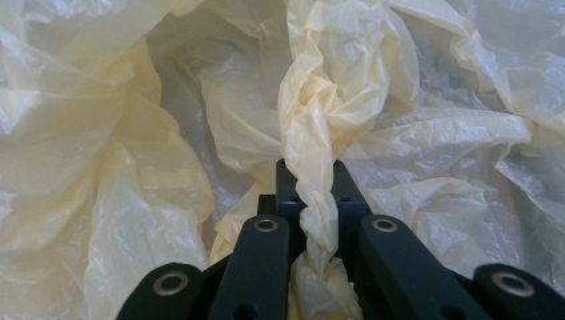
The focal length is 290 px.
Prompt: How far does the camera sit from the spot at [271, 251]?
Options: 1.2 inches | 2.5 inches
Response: 2.5 inches

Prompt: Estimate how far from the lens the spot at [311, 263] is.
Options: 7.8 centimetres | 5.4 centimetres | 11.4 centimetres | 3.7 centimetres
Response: 7.8 centimetres

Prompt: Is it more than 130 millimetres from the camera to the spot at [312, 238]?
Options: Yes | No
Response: No

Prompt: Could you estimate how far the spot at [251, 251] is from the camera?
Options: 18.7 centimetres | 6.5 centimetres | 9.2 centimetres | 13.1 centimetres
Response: 6.5 centimetres

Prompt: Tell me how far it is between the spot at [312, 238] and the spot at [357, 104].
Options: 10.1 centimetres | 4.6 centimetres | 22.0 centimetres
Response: 4.6 centimetres

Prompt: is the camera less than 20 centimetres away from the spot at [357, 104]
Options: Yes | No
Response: Yes

